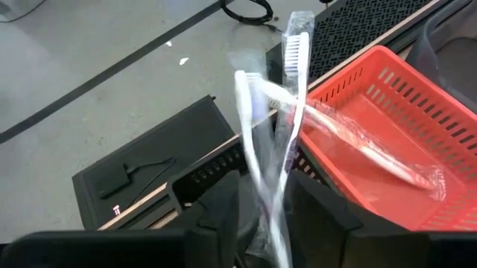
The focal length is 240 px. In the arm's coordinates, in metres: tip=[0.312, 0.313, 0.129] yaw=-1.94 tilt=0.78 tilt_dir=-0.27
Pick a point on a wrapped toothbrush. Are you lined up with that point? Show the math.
Wrapped toothbrush: at (261, 164)
Going straight down, the gripper lands at: (265, 203)
Error right in the image ≈ -0.001 m
Error up in the image ≈ 0.027 m
Image right, in the arm's axes = (cos(yaw), sin(yaw)) = (cos(-1.94), sin(-1.94)) = (-0.361, -0.933)
Image up, in the arm's axes = (-sin(yaw), cos(yaw)) = (0.933, -0.361)
Move = error right * image right + error up * image up = -0.001 * (-0.361, -0.933) + 0.027 * (0.933, -0.361) = (0.026, -0.009) m
Target = tip + move = (0.312, 0.313) + (0.026, -0.009) = (0.338, 0.304) m
Length of the move = sqrt(0.026^2 + (-0.009)^2) = 0.028 m
Lined up (within 0.02 m)? 0.028 >= 0.02, so no
